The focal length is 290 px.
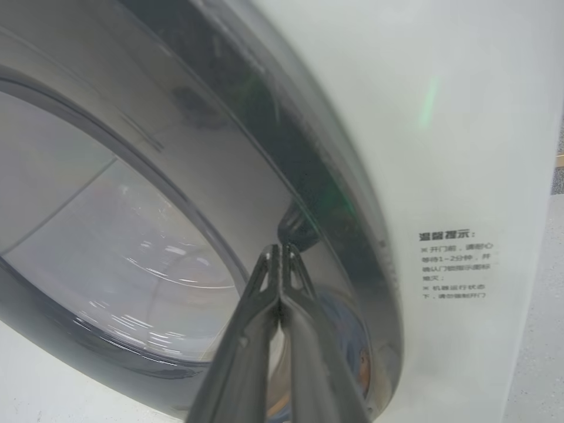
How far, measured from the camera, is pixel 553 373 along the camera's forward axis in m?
0.436

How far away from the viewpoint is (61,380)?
32.75 inches

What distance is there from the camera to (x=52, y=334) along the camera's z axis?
1.053ft

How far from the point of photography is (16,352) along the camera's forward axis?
1.016 m
